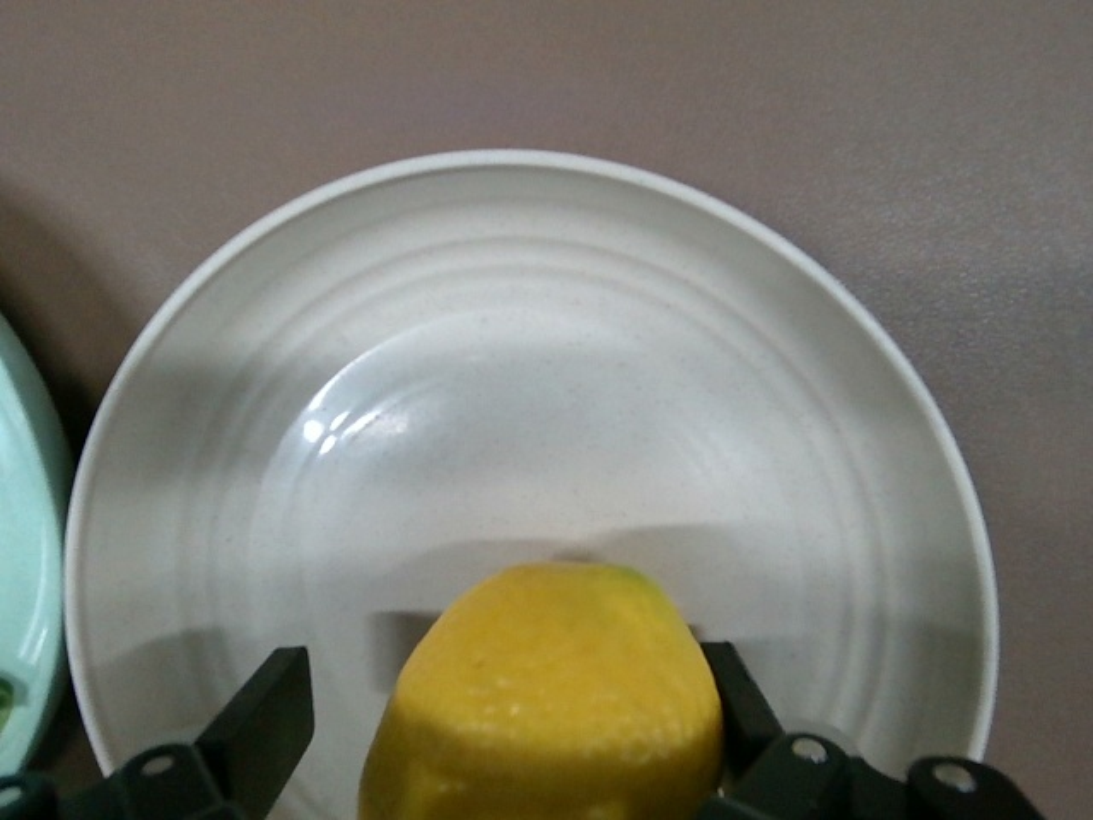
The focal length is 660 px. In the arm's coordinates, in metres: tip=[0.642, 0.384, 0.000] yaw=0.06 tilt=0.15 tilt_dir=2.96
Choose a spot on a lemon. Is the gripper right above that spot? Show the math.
Lemon: at (555, 696)
Where the gripper would land: (507, 653)
Error right in the picture ≈ 0.020 m
Error up in the picture ≈ 0.018 m (measured parallel to the ground, though from here the point appears below the landing spot)
Picture right, in the arm's axes = (cos(yaw), sin(yaw)) = (cos(0.06), sin(0.06)) = (0.998, 0.060)
Picture up, in the arm's axes = (-sin(yaw), cos(yaw)) = (-0.060, 0.998)
Move = error right × picture right + error up × picture up = 0.020 × (0.998, 0.060) + 0.018 × (-0.060, 0.998) = (0.019, 0.019) m
Goal = tip + move = (0.642, 0.384) + (0.019, 0.019) = (0.661, 0.403) m
Distance to move = √(0.019² + 0.019²) = 0.027 m
Lined up (within 0.02 m)? 0.027 ≥ 0.02, so no
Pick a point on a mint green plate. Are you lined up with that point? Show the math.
Mint green plate: at (36, 462)
Where the gripper would land: (507, 653)
Error right in the picture ≈ -0.099 m
Error up in the picture ≈ 0.051 m
Picture right, in the arm's axes = (cos(yaw), sin(yaw)) = (cos(0.06), sin(0.06)) = (0.998, 0.060)
Picture up, in the arm's axes = (-sin(yaw), cos(yaw)) = (-0.060, 0.998)
Move = error right × picture right + error up × picture up = -0.099 × (0.998, 0.060) + 0.051 × (-0.060, 0.998) = (-0.102, 0.045) m
Goal = tip + move = (0.642, 0.384) + (-0.102, 0.045) = (0.540, 0.429) m
Distance to move = √((-0.102)² + 0.045²) = 0.111 m
Lined up (within 0.02 m)? 0.111 ≥ 0.02, so no
